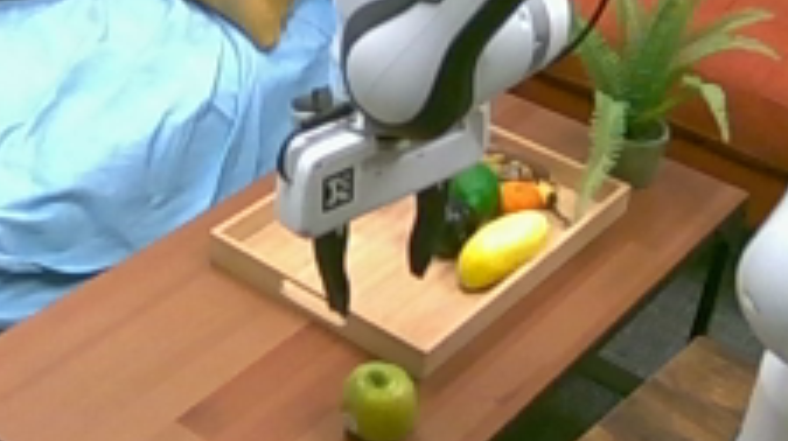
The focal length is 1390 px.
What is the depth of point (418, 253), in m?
1.19
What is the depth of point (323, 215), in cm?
107.3
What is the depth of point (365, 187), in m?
1.09
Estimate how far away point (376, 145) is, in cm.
107.2
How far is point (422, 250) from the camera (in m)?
1.18
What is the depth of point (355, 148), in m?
1.06
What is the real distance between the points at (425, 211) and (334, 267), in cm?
9.7
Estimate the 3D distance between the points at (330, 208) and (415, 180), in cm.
8.7
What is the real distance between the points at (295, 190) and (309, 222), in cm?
3.0
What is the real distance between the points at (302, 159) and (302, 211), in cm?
4.2
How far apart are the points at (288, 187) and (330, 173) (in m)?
0.03
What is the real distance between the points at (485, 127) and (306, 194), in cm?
18.2
